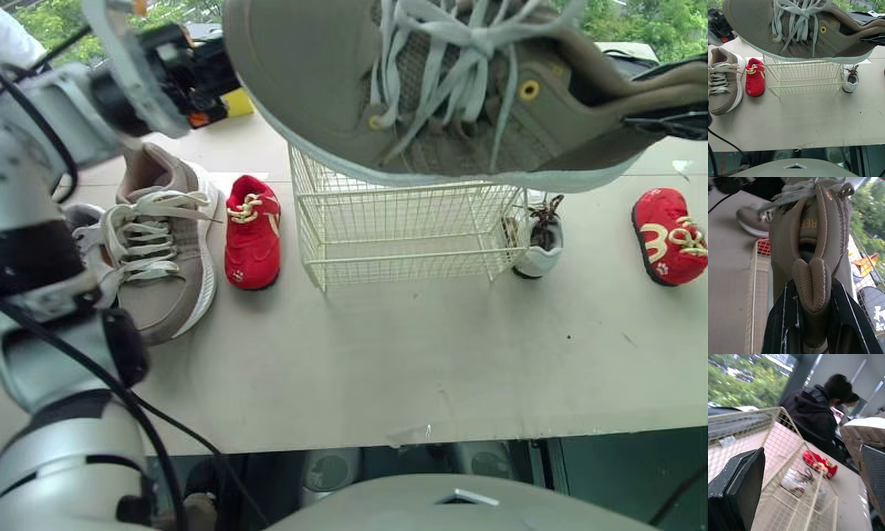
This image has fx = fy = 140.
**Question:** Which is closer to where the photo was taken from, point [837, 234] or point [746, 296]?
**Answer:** point [837, 234]

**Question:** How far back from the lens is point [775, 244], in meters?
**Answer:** 0.117 metres

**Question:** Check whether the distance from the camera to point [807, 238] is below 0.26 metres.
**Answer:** yes

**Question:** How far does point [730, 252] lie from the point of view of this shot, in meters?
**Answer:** 0.429 metres

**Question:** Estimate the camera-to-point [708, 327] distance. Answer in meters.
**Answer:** 0.296 metres

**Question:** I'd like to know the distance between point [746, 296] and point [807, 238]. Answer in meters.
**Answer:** 0.311 metres

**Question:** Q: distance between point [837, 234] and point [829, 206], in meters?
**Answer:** 0.022 metres

